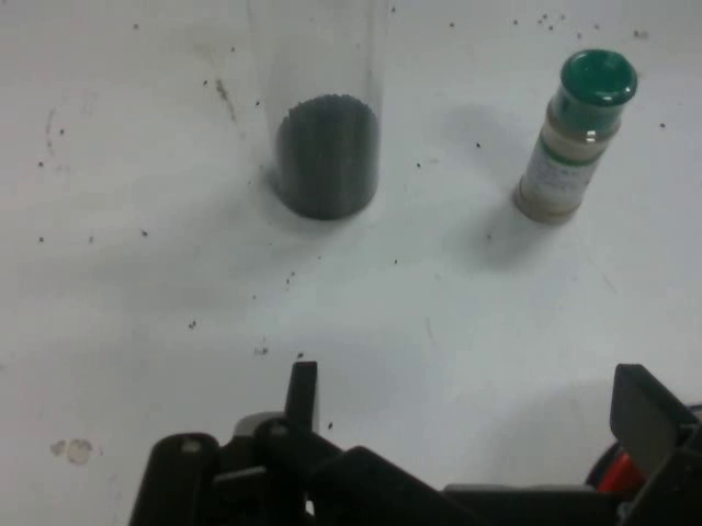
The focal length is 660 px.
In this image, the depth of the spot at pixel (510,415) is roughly 13.6 inches.
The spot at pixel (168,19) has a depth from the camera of 19.5 inches.
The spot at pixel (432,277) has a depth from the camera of 15.2 inches.
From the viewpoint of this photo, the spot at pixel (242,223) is 16.0 inches away.
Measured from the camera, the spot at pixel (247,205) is 16.2 inches away.
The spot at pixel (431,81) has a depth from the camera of 18.3 inches.
